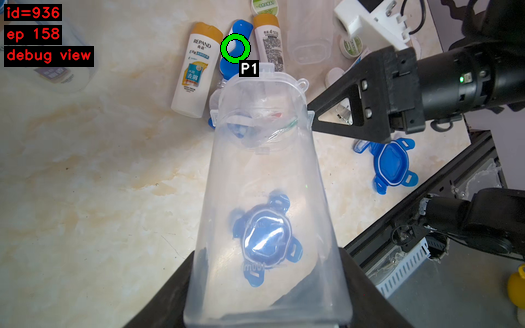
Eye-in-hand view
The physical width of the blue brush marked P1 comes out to 1.2 inches.
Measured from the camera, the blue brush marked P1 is 10.7 inches away.
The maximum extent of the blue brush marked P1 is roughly 3.7 inches.
